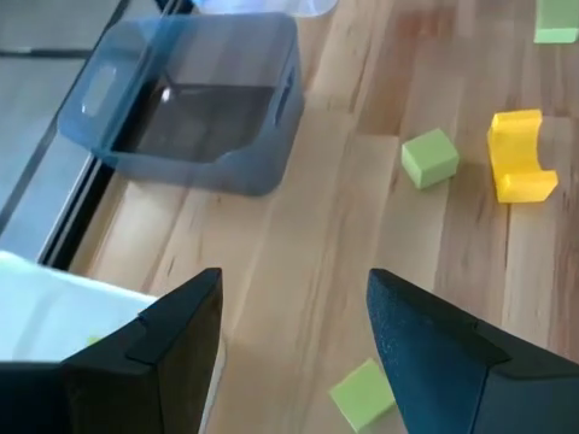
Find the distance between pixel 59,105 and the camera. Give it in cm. The camera sees pixel 59,105 at a depth of 203.4 centimeters.
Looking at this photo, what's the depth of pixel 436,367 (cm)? The z-distance from the camera to pixel 436,367 is 7.5 centimeters.
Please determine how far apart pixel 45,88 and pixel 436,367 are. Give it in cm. The segment joining pixel 45,88 and pixel 436,367 has a length of 261.2 centimeters.
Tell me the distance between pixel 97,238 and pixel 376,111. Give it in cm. A string stretched from pixel 97,238 to pixel 376,111 would measure 29.1 centimeters.
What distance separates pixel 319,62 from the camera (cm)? The scene depth at pixel 319,62 is 40.0 centimeters.
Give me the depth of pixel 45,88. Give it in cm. Along the camera's viewing axis, pixel 45,88 is 213.1 centimeters out.
